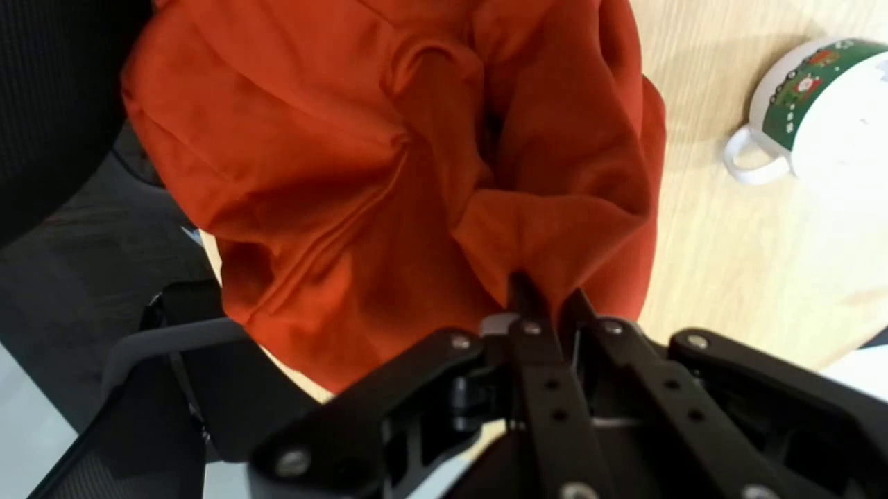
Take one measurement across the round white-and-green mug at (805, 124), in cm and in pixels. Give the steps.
Physical size ≈ 11.4 cm
Opposite edges: (805, 44), (805, 179)
Size in the image = 179 − 44 = 135 px
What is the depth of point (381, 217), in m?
0.26
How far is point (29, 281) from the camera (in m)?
1.19
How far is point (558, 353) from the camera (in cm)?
11.5
